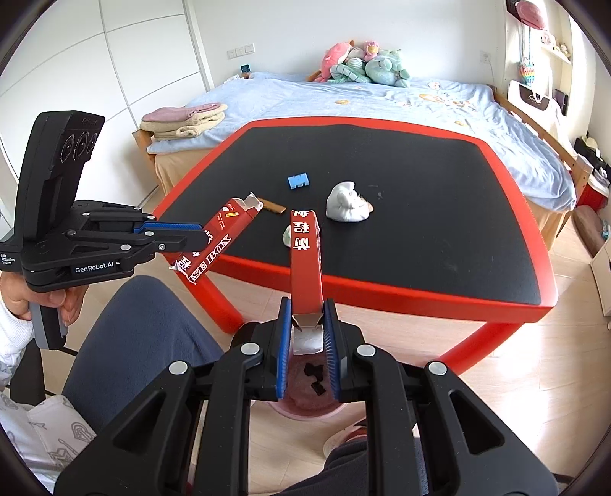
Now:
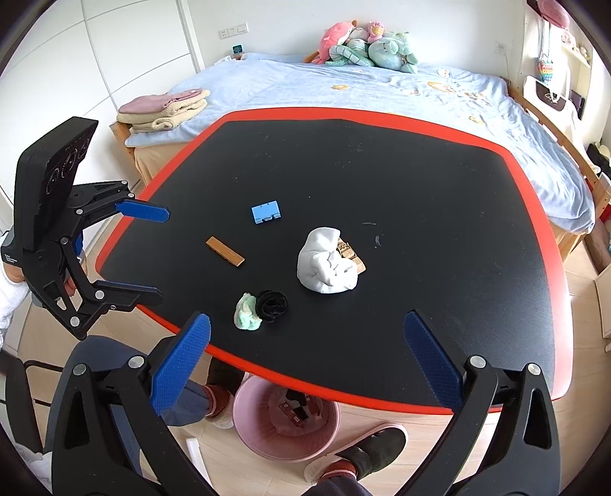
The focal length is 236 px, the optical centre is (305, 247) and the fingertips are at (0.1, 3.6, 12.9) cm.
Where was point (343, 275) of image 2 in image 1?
[359, 208]
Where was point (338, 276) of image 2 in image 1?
[355, 207]
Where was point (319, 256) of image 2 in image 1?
[343, 192]
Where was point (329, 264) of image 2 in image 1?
[350, 197]
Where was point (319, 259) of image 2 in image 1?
[344, 193]
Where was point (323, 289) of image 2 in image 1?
[346, 215]
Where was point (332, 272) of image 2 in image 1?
[352, 201]
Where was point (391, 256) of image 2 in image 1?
[391, 207]
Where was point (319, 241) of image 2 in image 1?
[341, 188]
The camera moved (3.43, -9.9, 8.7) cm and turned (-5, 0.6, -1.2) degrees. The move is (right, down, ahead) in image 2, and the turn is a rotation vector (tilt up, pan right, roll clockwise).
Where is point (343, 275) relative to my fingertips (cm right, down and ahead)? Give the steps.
Match in image 1: (359, 208)
Lens distortion: small
With the camera's turn undone = (359, 208) rotated by (5, -0.6, 1.2) degrees = (358, 188)
Shift in y = 188 - 275 = -87 px
Pixels from centre = 188 - 247 = -59 px
Depth = (focal length · move down - pixels from centre · move ahead) / shift = (236 · (-9.9) - (-59) · 8.7) / (-87) = (-2336.4 - (-513.3)) / (-87) = -1823.1 / (-87) = 21.0 cm
Right of the camera = (x - centre x) · depth / focal length = (343 - 305) · 21.0 / 236 = 3.4 cm
Down from the camera = (y - centre y) · depth / focal length = (275 - 247) · 21.0 / 236 = 2.5 cm
Offset = (right, down, depth) - fingertips = (3.4, 2.5, 21.0) - (0.1, 3.6, 12.9) = (3.3, -1.1, 8.1) cm
If I closed now, would that point be between the fingertips? no
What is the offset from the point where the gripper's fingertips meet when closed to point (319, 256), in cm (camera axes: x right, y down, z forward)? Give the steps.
Match in image 1: (343, 192)
Lens distortion: small
With the camera's turn undone = (343, 192) rotated by (5, -0.6, 1.2) degrees = (343, 171)
Shift in y = 171 - 256 = -85 px
Pixels from centre = 171 - 247 = -76 px
Depth = (focal length · move down - pixels from centre · move ahead) / shift = (236 · (-9.9) - (-76) · 8.7) / (-85) = (-2336.4 - (-661.2)) / (-85) = -1675.2 / (-85) = 19.7 cm
Right of the camera = (x - centre x) · depth / focal length = (319 - 305) · 19.7 / 236 = 1.2 cm
Down from the camera = (y - centre y) · depth / focal length = (256 - 247) · 19.7 / 236 = 0.8 cm
Offset = (right, down, depth) - fingertips = (1.2, 0.8, 19.7) - (0.1, 3.6, 12.9) = (1.1, -2.8, 6.8) cm
If I closed now, would that point be between the fingertips? no
